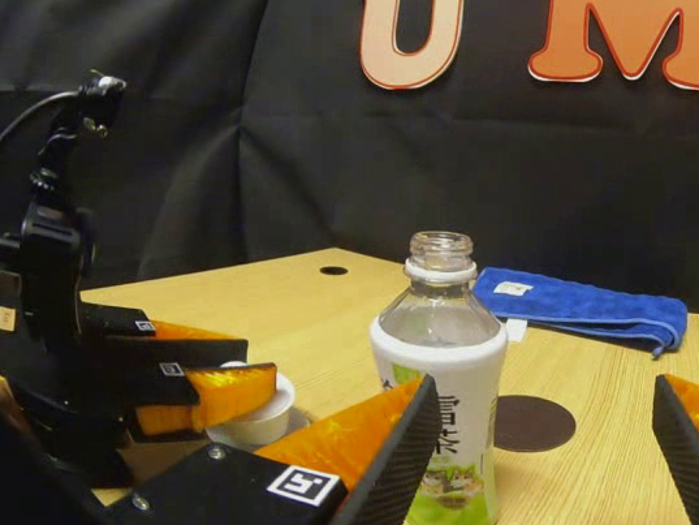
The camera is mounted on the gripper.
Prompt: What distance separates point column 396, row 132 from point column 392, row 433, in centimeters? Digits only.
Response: 67.3

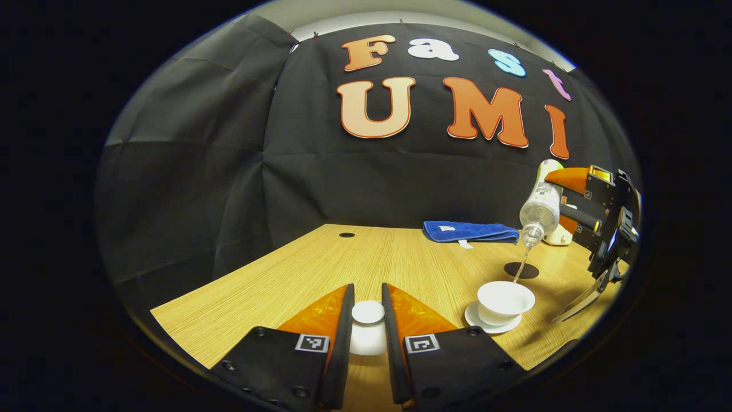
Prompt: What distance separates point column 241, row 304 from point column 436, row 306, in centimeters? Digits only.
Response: 29.4

